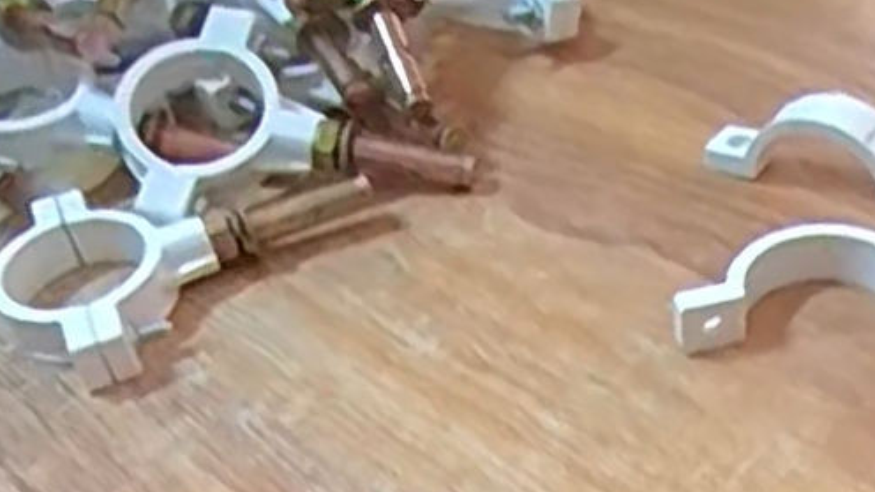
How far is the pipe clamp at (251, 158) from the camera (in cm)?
45.6
